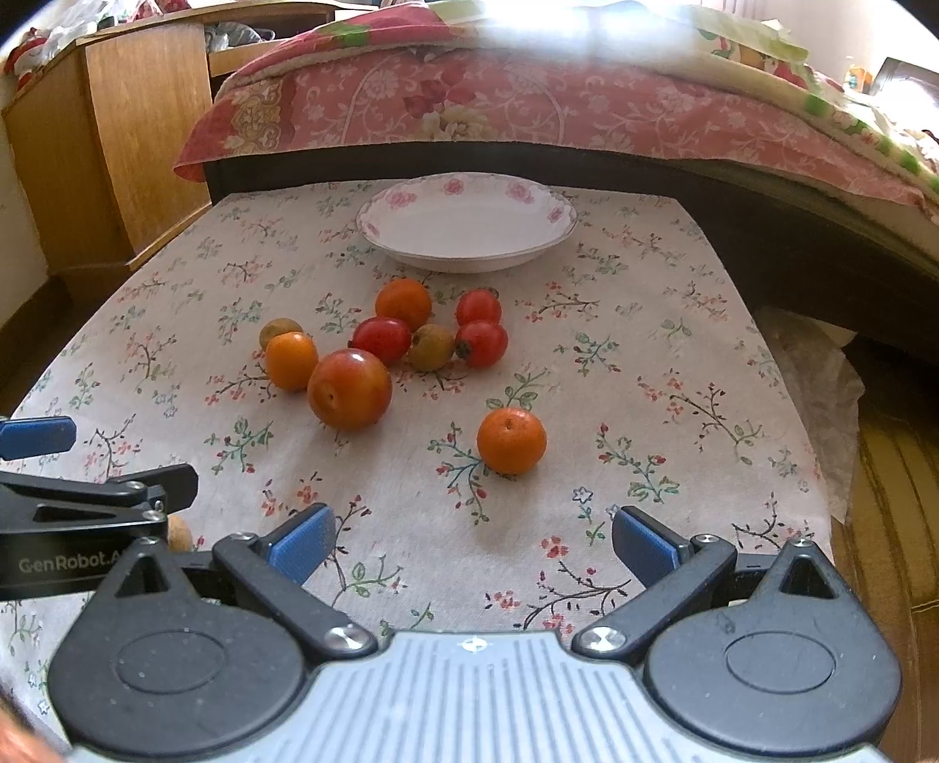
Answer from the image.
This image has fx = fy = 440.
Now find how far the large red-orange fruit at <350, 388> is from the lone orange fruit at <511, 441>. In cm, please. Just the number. 8.0
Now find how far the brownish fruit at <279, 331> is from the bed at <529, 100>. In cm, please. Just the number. 35.9
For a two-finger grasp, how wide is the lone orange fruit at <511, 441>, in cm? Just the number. 3.2
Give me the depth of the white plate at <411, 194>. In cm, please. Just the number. 38.2
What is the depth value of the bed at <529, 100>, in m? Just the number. 0.382
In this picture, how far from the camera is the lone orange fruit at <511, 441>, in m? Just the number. 0.197
